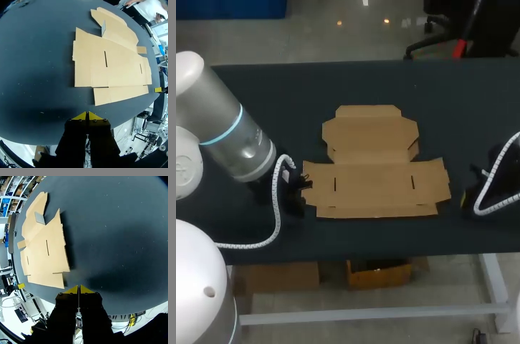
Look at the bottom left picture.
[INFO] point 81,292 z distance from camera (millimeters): 84
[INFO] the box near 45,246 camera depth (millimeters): 184
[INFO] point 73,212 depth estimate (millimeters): 129
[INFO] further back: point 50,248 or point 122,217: point 50,248
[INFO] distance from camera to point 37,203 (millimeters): 199
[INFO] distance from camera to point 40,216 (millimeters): 156
